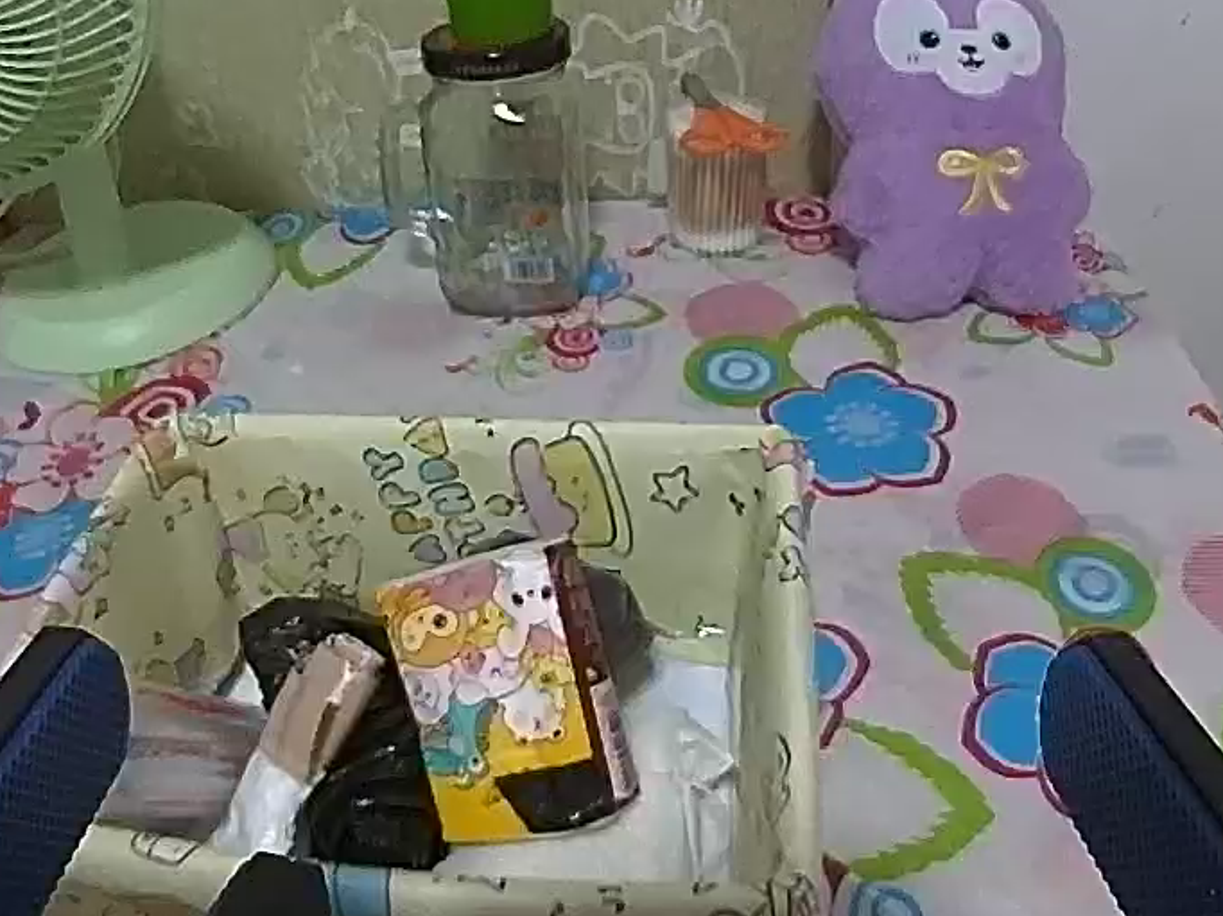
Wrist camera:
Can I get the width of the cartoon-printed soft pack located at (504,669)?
5 centimetres
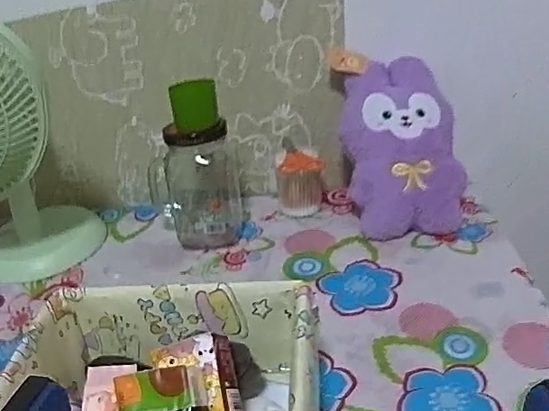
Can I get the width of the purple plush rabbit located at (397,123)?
12 centimetres
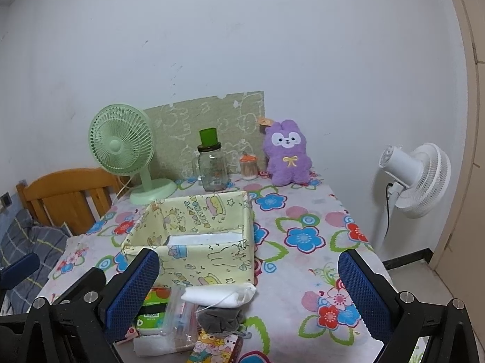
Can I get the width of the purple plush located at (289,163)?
12 centimetres
